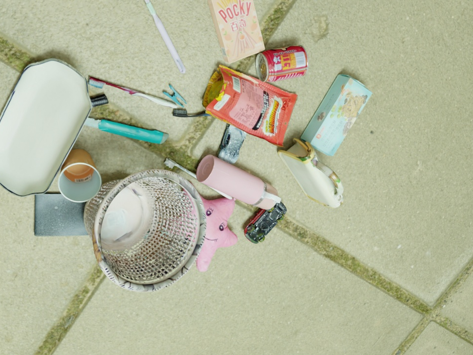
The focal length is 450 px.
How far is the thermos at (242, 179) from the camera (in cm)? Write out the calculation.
Opposite edges: (198, 163), (277, 203)
Real size across the line of sight ~ 19.7 cm
Size in pixels = sqrt((277 - 198)**2 + (203 - 163)**2) = 89 px
Distance = focal length * real size / size in pixels = 450 * 19.7 / 89 = 99.6 cm
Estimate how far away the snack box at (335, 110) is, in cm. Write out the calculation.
Opposite edges: (357, 80), (315, 149)
Real size across the line of sight ~ 18.7 cm
Size in pixels = sqrt((357 - 315)**2 + (149 - 80)**2) = 81 px
Distance = focal length * real size / size in pixels = 450 * 18.7 / 81 = 103.9 cm
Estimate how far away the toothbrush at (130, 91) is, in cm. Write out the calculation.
Opposite edges: (88, 80), (177, 107)
Real size across the line of sight ~ 18.9 cm
Size in pixels = sqrt((177 - 88)**2 + (107 - 80)**2) = 93 px
Distance = focal length * real size / size in pixels = 450 * 18.9 / 93 = 91.5 cm
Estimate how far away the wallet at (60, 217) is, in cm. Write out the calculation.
Opposite edges: (34, 213), (83, 213)
Real size across the line of sight ~ 10.5 cm
Size in pixels = 83 - 34 = 49 px
Distance = focal length * real size / size in pixels = 450 * 10.5 / 49 = 96.4 cm
